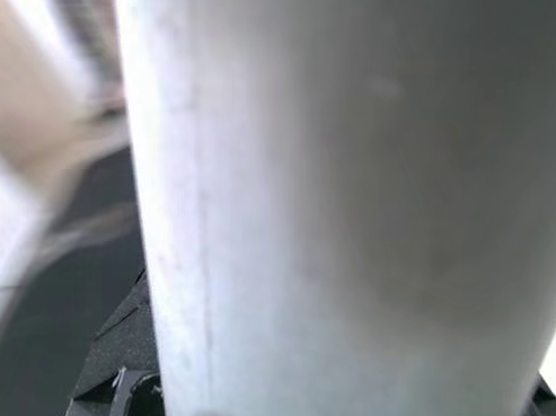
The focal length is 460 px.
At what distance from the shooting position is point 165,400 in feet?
0.207

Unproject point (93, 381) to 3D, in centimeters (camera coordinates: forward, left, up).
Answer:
(6.2, 2.6, -2.4)

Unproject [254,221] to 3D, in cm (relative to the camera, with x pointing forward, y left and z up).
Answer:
(4.7, 0.3, -0.1)

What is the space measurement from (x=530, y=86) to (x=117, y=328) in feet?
0.210

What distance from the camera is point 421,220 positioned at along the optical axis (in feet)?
0.150

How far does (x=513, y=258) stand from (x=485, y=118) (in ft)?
0.052

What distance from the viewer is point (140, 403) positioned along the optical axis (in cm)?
6.1

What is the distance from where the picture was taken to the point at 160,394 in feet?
0.207

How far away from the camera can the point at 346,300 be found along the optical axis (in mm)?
50

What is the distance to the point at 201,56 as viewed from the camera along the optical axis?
4.2 centimetres

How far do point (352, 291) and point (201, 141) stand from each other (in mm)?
22

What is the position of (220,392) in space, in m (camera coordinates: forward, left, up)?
(0.059, 0.007, -0.024)

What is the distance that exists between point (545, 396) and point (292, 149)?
0.052 metres

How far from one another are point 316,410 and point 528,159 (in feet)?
0.124

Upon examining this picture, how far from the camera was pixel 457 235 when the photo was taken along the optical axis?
0.046 m

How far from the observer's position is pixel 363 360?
2.12 inches

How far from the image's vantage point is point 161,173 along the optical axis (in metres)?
0.050
